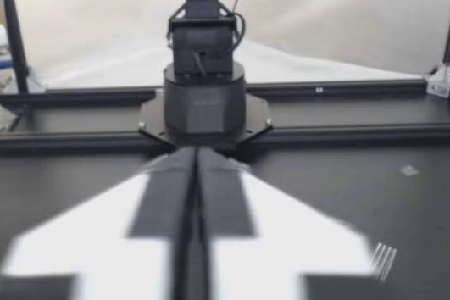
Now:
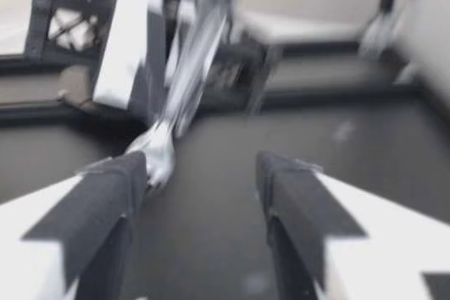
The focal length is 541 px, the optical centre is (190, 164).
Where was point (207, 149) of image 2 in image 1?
[272, 182]
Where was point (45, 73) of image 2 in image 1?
[124, 106]
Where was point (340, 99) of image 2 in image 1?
[404, 141]
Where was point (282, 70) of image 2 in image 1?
[348, 111]
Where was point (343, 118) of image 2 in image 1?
[407, 159]
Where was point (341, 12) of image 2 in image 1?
[408, 56]
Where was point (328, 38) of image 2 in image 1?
[394, 81]
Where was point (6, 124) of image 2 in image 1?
[88, 150]
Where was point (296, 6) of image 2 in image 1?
[363, 50]
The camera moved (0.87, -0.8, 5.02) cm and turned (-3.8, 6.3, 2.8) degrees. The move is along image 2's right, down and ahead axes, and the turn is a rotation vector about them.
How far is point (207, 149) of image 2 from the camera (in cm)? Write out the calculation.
Match in image 1: (272, 182)
Lens distortion: small
Without the rotation = (272, 182) rotated by (3.8, -6.3, -2.8) degrees = (212, 144)
Disparity in x = 212 - 207 = 5 px, too small to triangulate
Estimated depth: about 69.6 cm
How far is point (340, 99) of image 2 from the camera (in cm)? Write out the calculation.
Match in image 1: (404, 141)
Lens distortion: small
Without the rotation = (404, 141) rotated by (3.8, -6.3, -2.8) degrees = (337, 98)
Disparity in x = 337 - 340 = -3 px, too small to triangulate
Estimated depth: about 82.1 cm
